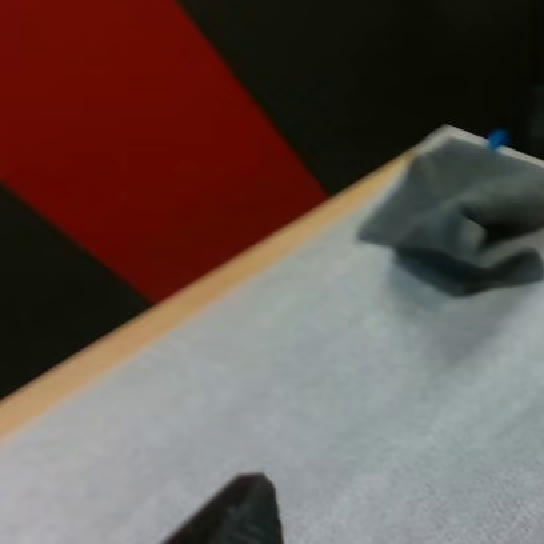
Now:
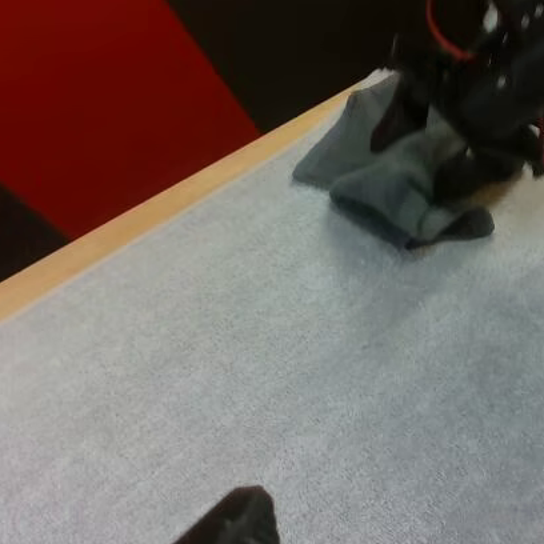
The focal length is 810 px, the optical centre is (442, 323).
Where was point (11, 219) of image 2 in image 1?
[105, 290]
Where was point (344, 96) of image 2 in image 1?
[406, 161]
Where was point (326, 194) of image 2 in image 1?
[388, 249]
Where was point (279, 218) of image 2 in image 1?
[344, 274]
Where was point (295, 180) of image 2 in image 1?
[361, 240]
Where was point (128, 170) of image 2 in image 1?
[210, 240]
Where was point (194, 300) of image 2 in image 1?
[267, 352]
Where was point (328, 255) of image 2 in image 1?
[390, 305]
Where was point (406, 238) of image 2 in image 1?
[461, 286]
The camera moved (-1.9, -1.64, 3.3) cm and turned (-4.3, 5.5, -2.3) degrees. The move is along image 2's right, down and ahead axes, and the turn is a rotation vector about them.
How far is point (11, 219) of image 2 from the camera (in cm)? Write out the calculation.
In image 1: (105, 290)
Lens distortion: small
Corrected for the turn = (105, 290) rotated by (4.3, -5.5, 2.3) degrees = (10, 210)
Shift in y = 210 - 219 = -9 px, too small to triangulate
Depth ~ 100.6 cm
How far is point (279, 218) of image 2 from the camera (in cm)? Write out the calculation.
In image 1: (344, 274)
Lens distortion: small
Corrected for the turn = (344, 274) rotated by (4.3, -5.5, 2.3) degrees = (266, 206)
Shift in x = 266 - 279 = -13 px
Pixels from centre = 266 - 442 = -176 px
Depth = (focal length * move right - pixels from centre * move ahead) / shift = (810 * (-1.9) - (-176) * 3.3) / (-13) = (-1539 - (-580.8)) / (-13) = -958.2 / (-13) = 73.7 cm
